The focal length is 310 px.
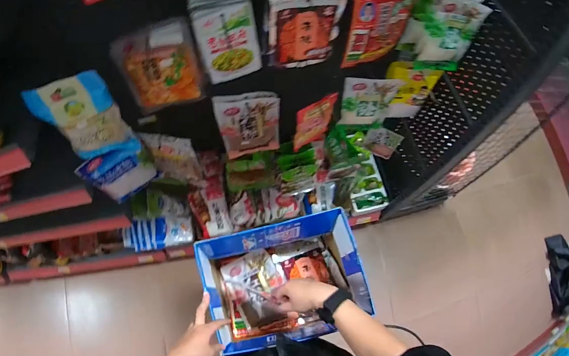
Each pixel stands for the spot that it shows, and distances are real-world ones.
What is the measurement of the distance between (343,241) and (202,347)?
0.350 metres

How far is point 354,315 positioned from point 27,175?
2.425ft

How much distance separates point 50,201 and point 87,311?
32.34 inches

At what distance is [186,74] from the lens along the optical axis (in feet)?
1.700

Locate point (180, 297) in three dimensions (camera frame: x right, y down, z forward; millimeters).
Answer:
(-402, 478, 1119)

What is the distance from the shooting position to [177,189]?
44.52 inches

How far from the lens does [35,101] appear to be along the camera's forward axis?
1.233 ft

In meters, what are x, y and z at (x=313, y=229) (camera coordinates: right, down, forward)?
(0.065, 0.110, 0.665)

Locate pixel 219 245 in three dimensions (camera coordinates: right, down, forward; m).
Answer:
(-0.135, 0.142, 0.628)

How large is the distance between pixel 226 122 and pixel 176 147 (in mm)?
129

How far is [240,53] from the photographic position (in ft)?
1.715

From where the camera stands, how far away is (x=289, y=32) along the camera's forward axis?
0.514 metres

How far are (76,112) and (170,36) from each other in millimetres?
201

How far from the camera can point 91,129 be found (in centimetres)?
45.5

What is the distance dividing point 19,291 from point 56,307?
0.260m

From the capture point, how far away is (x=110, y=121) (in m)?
0.469

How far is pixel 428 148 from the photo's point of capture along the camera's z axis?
0.951 meters

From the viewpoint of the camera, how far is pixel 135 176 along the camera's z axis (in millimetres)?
739
